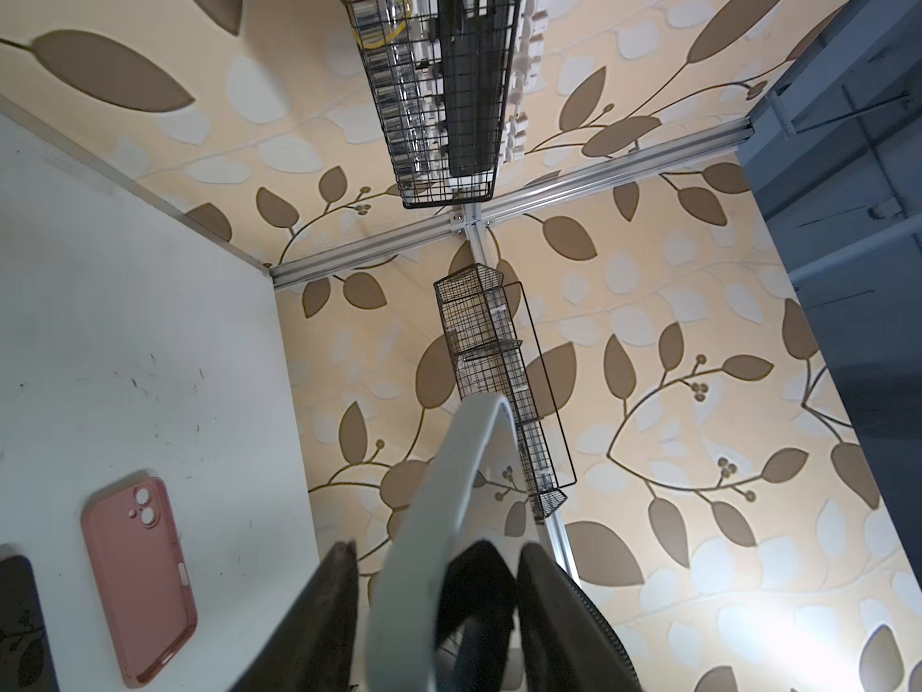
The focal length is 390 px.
With respect to the gripper, is the pink phone case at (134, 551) located on the left or on the right?
(a) left
(b) right
Answer: (a)
how much further does the gripper need to advance to be level with the pink phone case
(a) 17 cm
(b) 9 cm
(c) 57 cm
(d) 31 cm
Answer: (a)
